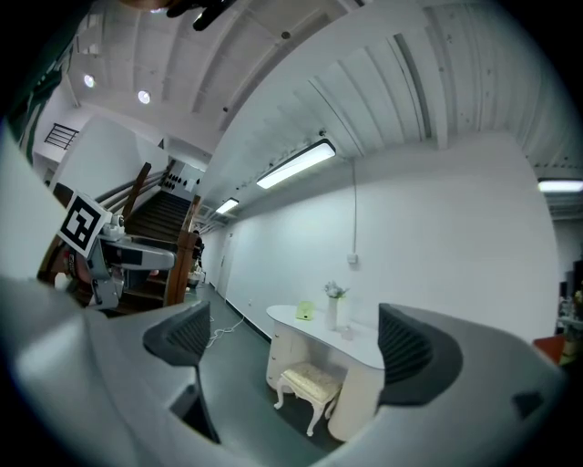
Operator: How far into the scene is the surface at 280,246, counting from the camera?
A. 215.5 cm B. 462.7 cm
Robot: A
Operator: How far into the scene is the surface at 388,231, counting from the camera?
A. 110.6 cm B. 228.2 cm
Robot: A
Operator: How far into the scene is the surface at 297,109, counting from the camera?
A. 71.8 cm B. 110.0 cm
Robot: B
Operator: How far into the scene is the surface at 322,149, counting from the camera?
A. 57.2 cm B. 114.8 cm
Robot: B
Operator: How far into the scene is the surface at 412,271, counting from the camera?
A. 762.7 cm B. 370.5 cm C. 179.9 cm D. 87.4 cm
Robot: D
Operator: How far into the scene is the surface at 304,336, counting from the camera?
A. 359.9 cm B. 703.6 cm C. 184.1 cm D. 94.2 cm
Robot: D
